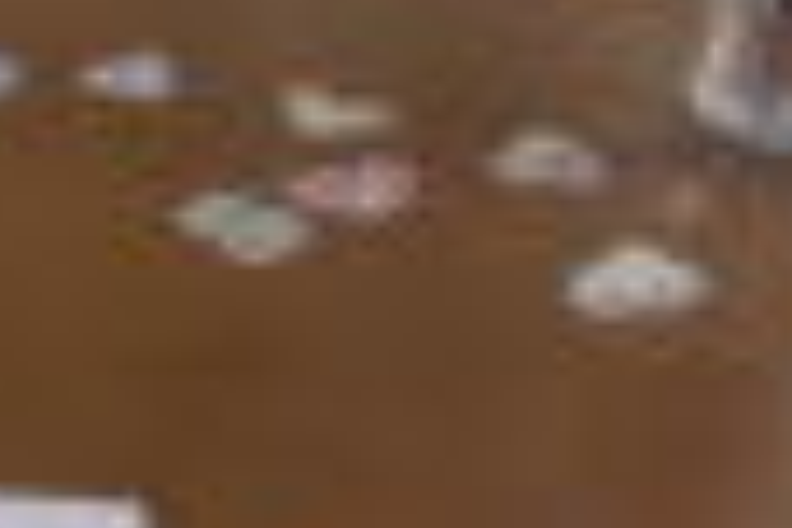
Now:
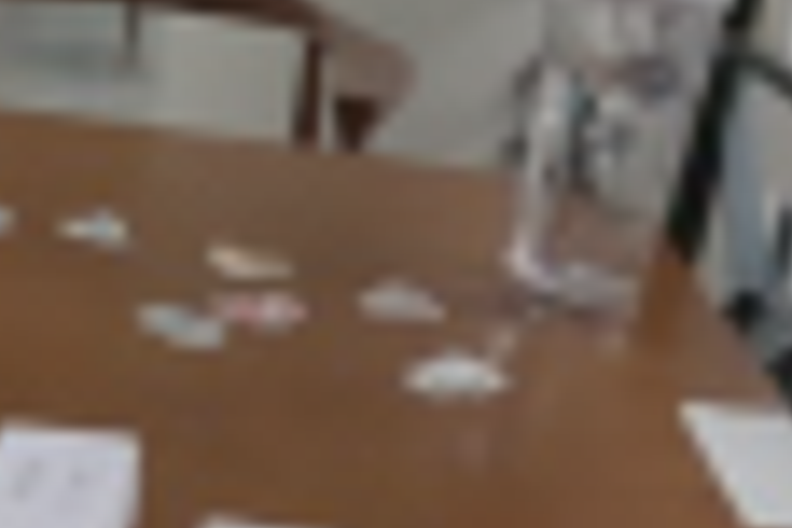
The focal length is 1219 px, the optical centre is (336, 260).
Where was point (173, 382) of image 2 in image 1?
[230, 321]
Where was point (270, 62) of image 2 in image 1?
out of view
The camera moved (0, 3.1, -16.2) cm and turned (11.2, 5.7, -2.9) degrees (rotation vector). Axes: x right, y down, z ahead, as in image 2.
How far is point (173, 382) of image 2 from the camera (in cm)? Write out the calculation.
Same point in image 1: (230, 321)
Lens distortion: small
Corrected for the turn = (230, 321) rotated by (-11.2, -5.7, 2.9) degrees = (92, 559)
Shift in y = 559 - 382 = 177 px
Pixels from centre = 559 - 260 = 299 px
Depth = (focal length * move down - pixels from centre * move ahead) / shift = (1219 * 3.1 - 299 * (-16.2)) / 177 = (3778.9 - (-4843.8)) / 177 = 8622.7 / 177 = 48.7 cm
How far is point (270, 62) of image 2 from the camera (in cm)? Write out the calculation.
Same point in image 1: out of view, so can't triangulate
Estimated depth: about 179.4 cm
